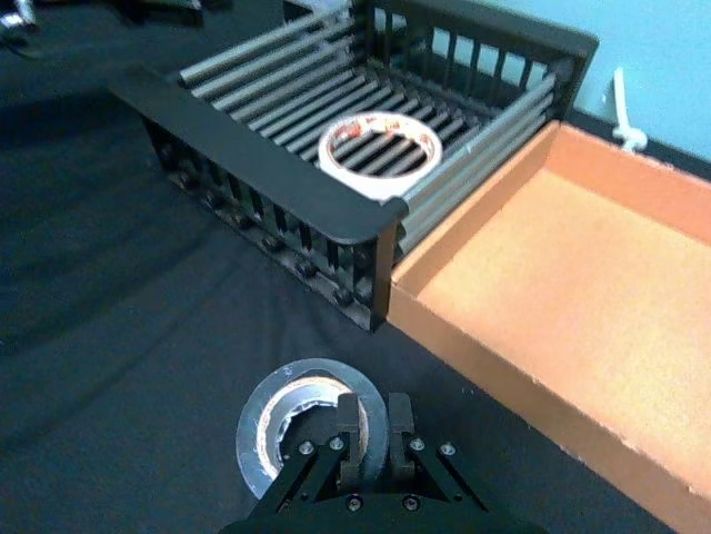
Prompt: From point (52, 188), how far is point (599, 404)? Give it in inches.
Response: about 16.0 in

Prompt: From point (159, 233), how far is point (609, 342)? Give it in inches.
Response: about 11.7 in

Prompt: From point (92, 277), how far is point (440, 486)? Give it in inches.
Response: about 10.0 in

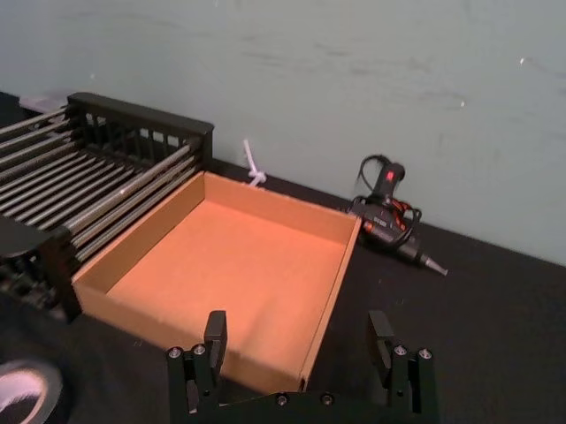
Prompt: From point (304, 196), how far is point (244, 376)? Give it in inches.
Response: about 10.7 in

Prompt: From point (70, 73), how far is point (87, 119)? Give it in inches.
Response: about 6.8 in

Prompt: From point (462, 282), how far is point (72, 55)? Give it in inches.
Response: about 25.8 in

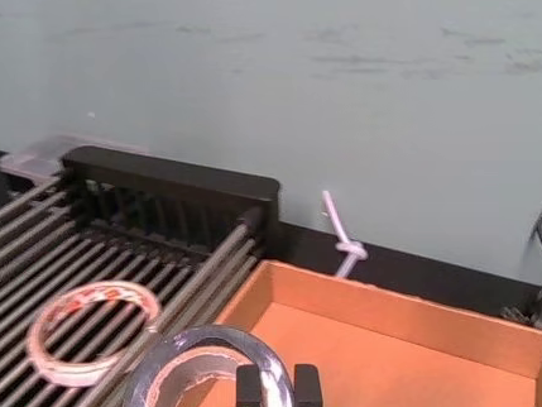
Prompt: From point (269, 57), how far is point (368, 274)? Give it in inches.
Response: about 7.8 in

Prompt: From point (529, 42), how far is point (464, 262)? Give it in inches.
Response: about 7.1 in

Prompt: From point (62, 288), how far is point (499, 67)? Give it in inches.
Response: about 14.5 in

